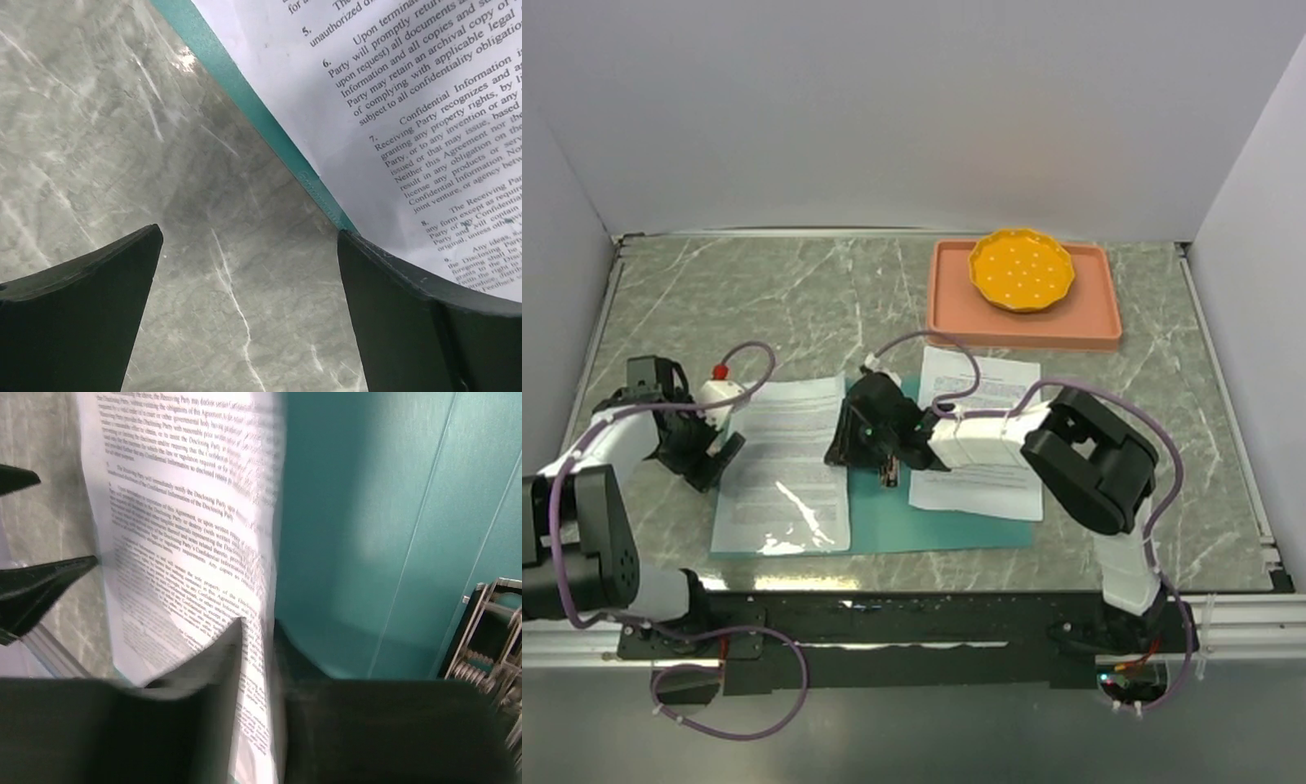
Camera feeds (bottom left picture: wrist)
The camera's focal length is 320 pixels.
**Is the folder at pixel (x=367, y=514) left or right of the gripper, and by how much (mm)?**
Roughly 42 mm right.

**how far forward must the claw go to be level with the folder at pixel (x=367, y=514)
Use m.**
Roughly 0.014 m.

